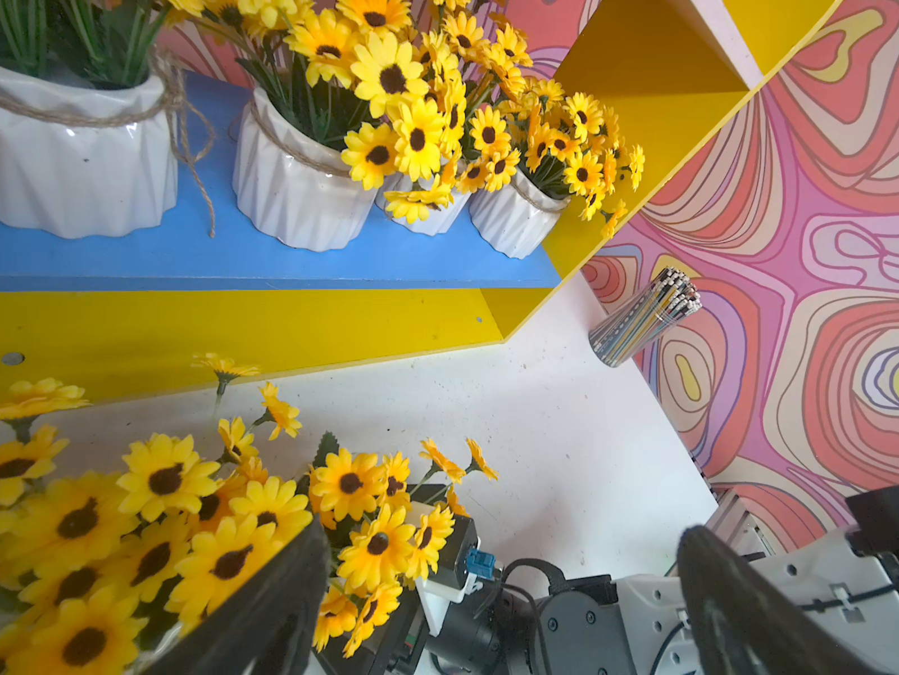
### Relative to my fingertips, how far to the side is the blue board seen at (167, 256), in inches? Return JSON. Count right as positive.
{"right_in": -7.6}

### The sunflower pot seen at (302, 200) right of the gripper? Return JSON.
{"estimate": false}

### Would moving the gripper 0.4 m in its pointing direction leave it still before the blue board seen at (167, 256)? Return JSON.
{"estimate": false}

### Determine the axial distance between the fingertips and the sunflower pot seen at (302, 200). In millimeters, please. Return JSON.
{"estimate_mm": 193}

